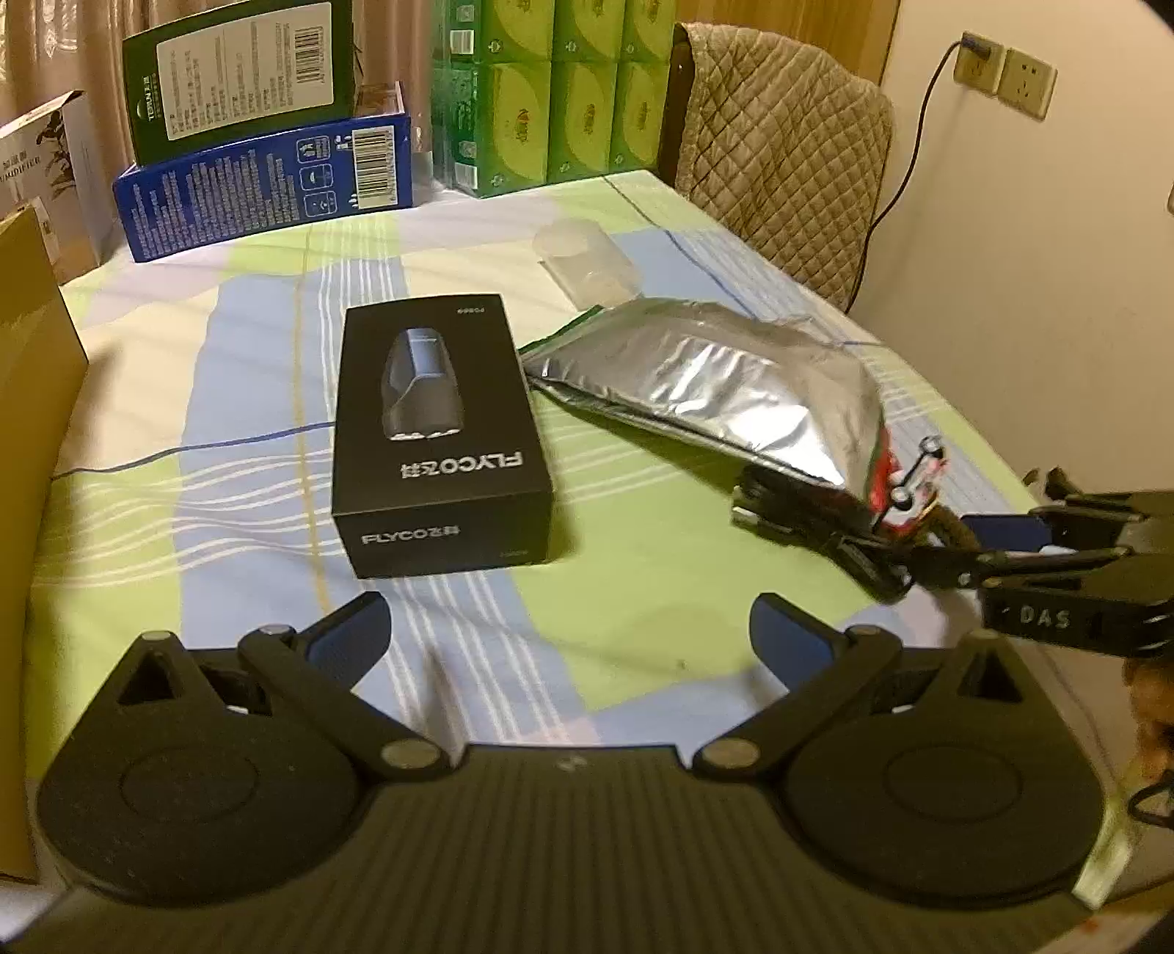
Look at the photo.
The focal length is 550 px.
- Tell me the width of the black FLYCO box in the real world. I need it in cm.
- About 7.7 centimeters
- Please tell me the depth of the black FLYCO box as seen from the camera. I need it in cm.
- About 19.7 centimeters
